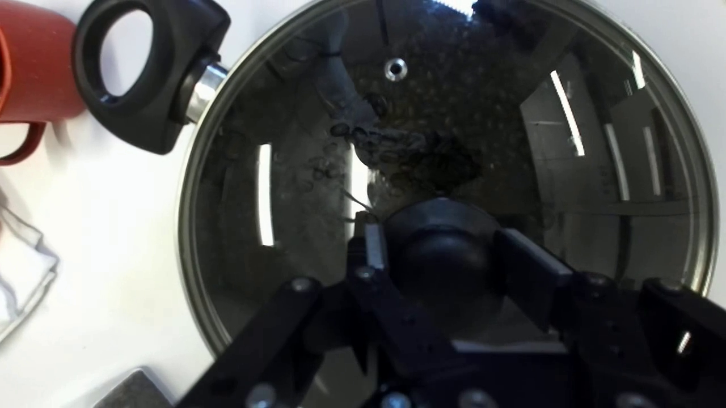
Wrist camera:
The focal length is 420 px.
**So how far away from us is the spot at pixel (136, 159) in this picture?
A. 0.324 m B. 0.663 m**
A

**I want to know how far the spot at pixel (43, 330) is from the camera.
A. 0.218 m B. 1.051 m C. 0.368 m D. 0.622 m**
C

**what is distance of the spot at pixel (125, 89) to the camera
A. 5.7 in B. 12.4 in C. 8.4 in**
B

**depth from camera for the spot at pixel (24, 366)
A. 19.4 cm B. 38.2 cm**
B

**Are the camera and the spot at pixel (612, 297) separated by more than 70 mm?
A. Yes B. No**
A

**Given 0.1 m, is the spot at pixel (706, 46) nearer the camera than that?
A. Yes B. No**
B

